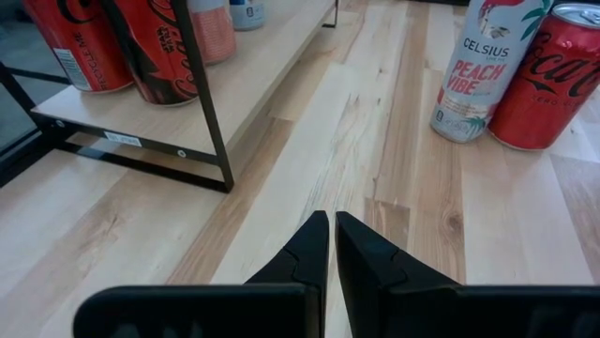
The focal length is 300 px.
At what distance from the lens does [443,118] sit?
0.312m

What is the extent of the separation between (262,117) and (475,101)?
8.59 inches

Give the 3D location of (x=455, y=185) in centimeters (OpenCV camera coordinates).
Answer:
(14.0, 1.2, 27.8)

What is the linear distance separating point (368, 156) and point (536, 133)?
162 millimetres

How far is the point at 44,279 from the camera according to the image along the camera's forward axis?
214mm

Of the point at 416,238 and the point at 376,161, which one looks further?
the point at 376,161

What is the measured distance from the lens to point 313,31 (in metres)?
0.413

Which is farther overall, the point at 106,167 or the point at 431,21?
the point at 431,21

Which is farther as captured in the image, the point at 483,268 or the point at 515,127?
the point at 515,127

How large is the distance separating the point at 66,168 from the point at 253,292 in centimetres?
33.9

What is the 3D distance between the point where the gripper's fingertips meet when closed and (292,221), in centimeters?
14.3

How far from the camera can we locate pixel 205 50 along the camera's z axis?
1.057 feet

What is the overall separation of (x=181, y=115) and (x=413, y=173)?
0.221 m

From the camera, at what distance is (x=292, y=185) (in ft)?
0.907

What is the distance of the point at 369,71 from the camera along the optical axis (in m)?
0.422

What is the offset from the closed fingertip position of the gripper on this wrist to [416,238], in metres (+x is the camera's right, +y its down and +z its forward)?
(0.080, 0.034, 0.129)

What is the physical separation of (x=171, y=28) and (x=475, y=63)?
9.99 inches

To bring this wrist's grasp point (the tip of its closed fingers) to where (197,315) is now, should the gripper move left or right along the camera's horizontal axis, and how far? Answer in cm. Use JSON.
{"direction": "left", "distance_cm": 2.3}

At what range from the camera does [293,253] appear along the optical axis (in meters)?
0.072

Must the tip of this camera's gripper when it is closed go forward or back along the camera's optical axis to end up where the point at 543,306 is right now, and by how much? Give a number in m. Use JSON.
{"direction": "back", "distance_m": 0.074}

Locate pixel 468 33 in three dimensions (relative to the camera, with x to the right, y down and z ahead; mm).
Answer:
(140, -117, 254)

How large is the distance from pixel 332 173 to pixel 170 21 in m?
0.184

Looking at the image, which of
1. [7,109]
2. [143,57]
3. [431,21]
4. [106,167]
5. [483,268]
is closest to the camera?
[483,268]

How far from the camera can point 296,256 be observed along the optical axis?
71 mm

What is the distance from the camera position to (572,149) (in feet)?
1.024

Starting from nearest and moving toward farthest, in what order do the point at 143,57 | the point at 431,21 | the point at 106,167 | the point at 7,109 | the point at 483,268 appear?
the point at 483,268
the point at 143,57
the point at 106,167
the point at 7,109
the point at 431,21

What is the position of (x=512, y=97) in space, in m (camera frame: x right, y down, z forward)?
(0.201, -0.072, 0.288)
